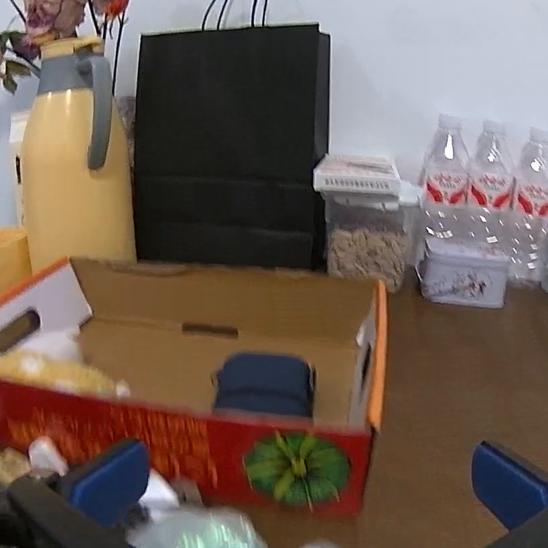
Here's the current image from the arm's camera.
Planning a pinch grasp on the small tin: how wide is it? (in m) Tell me briefly.
The breadth of the small tin is about 0.115m.
Please tell me whether the cereal container or the yellow thermos jug is farther from the camera. Answer in a sentence.
Comparing the cereal container with the yellow thermos jug, the object at greater depth is the cereal container.
the depth at the small tin? (in m) Answer in a sentence.
Looking through the camera, the small tin is about 0.586m away.
Out of the black paper bag and the brown wooden table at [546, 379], which one is the farther away? Answer in a sentence.
As for the black paper bag and the brown wooden table, the farther away is the black paper bag.
